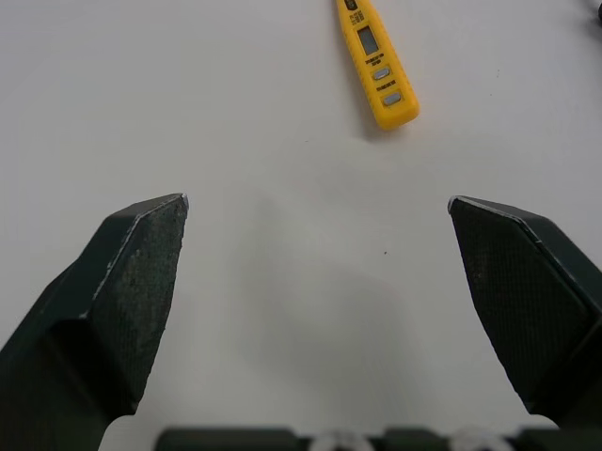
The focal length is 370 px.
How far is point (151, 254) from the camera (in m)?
0.074
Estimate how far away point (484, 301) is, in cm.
8.1
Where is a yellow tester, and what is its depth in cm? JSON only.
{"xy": [391, 98], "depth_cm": 14.7}
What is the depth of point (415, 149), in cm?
14.7
